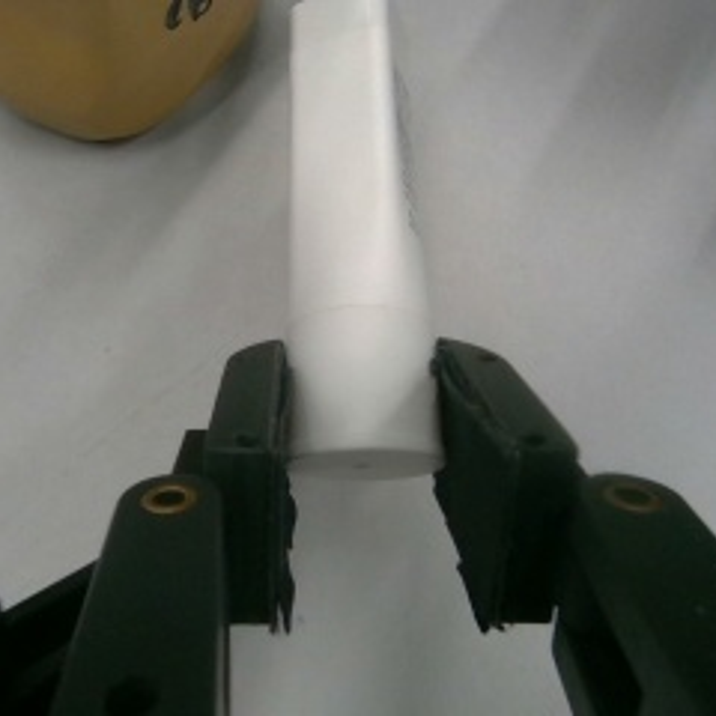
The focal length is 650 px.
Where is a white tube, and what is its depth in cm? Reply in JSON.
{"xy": [359, 326], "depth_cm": 8.2}
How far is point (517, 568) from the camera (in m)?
0.070
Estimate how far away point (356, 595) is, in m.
0.131
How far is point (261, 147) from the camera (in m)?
0.162
